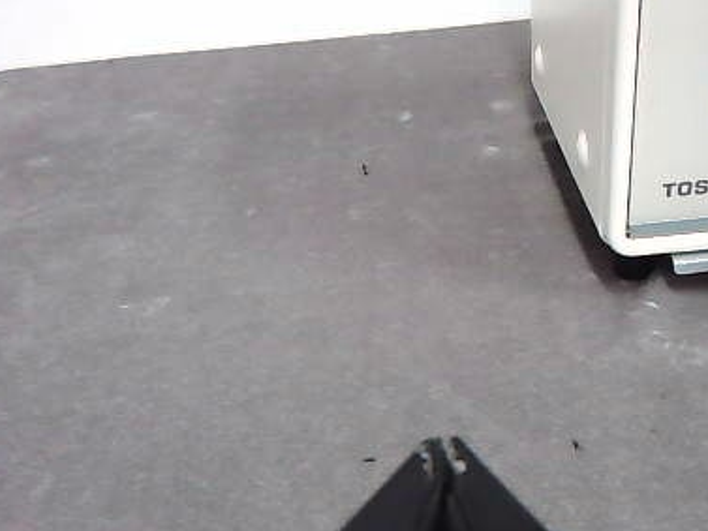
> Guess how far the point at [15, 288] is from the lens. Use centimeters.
Roughly 43.3 cm.
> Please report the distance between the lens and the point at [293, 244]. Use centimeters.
43.5 cm from the camera.
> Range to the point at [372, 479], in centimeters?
I'd say 28.8 cm.
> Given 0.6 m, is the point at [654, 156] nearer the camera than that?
yes
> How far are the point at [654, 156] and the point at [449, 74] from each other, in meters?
Somewhere around 0.320 m.
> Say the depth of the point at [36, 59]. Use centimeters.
About 73.8 cm.
